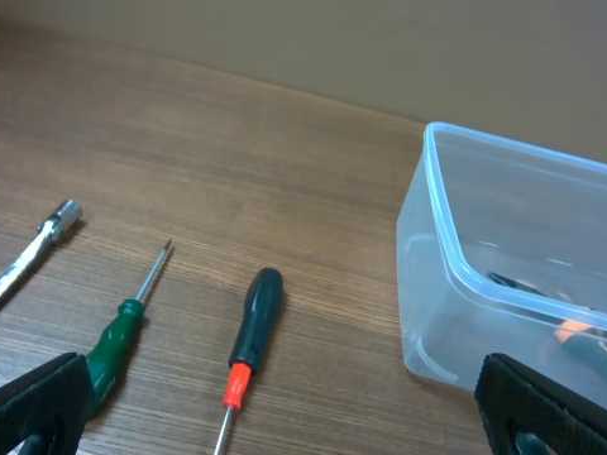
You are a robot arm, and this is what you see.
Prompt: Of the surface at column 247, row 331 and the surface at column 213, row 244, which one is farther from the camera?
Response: surface at column 213, row 244

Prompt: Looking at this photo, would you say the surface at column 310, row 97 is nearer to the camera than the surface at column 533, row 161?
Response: nope

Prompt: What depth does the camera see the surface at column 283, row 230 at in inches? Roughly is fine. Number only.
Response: 14

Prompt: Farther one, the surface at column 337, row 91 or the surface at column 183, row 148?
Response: surface at column 337, row 91

